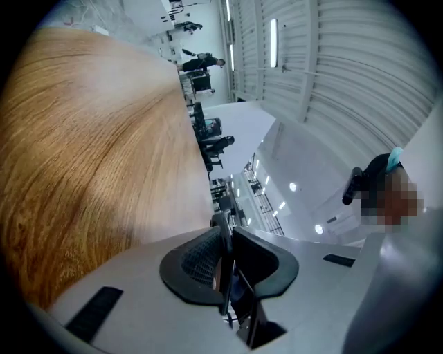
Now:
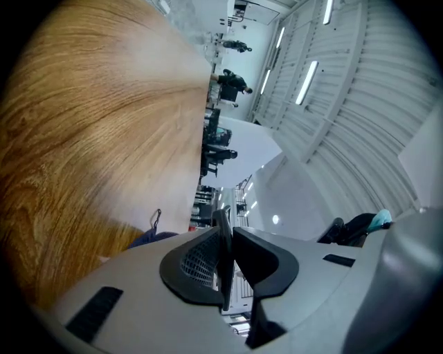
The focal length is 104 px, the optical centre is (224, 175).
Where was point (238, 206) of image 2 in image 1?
[253, 186]
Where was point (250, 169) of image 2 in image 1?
[252, 147]
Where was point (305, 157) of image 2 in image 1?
[301, 117]
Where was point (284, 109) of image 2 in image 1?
[262, 77]
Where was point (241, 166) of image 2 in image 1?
[242, 148]
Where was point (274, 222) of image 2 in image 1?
[292, 190]
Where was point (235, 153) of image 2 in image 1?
[231, 137]
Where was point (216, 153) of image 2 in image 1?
[214, 145]
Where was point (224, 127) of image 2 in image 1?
[211, 117]
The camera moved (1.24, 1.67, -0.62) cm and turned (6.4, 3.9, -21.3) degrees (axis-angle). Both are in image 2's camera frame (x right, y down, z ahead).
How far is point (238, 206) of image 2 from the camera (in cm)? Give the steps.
Same point in image 1: (253, 186)
Lens distortion: small
Without the rotation = (253, 186) rotated by (-6.4, -3.9, 21.3) degrees = (238, 206)
Disparity in x = 238 - 238 = 0 px, too small to triangulate
Depth by eye ≈ 709.4 cm
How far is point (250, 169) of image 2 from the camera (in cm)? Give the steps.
Same point in image 1: (252, 147)
Lens distortion: small
Without the rotation = (252, 147) rotated by (-6.4, -3.9, 21.3) degrees = (250, 170)
Disparity in y = 170 - 169 = 1 px, too small to triangulate
Depth by eye ≈ 481.8 cm
